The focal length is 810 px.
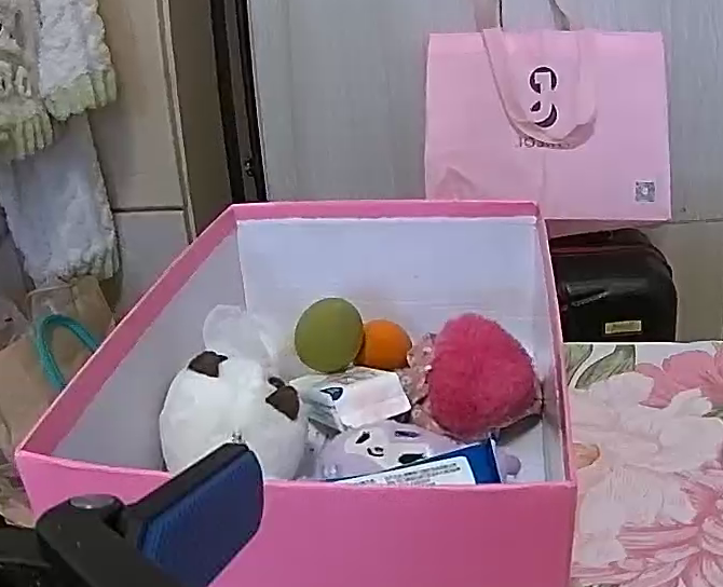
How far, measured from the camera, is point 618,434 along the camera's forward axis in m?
0.442

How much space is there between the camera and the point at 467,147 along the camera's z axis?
3.264 feet

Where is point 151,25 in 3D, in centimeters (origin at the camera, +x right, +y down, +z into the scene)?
(-34.1, -41.2, 119.1)

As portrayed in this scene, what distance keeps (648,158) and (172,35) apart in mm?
749

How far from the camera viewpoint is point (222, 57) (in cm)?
124.7

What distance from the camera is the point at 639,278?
0.955 metres

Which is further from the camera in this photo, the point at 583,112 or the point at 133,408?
the point at 583,112

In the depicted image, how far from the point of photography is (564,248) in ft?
3.353

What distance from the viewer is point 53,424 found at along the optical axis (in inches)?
11.92

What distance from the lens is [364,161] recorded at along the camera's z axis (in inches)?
44.64

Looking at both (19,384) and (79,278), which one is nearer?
(19,384)

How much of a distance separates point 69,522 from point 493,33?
0.997 metres

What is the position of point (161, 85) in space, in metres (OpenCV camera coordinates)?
(-0.326, -0.324, 1.230)

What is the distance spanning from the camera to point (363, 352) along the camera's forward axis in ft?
1.567

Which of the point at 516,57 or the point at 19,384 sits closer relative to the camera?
the point at 516,57

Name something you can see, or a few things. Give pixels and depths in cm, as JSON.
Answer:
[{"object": "green ball", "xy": [328, 332], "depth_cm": 46.2}, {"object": "panda plush", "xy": [230, 403], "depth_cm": 37.8}, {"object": "pink pompom", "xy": [482, 377], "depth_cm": 40.8}, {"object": "pink box", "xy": [391, 548], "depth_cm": 25.7}]

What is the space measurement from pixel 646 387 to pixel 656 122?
0.579 meters

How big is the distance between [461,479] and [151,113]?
105.0 centimetres
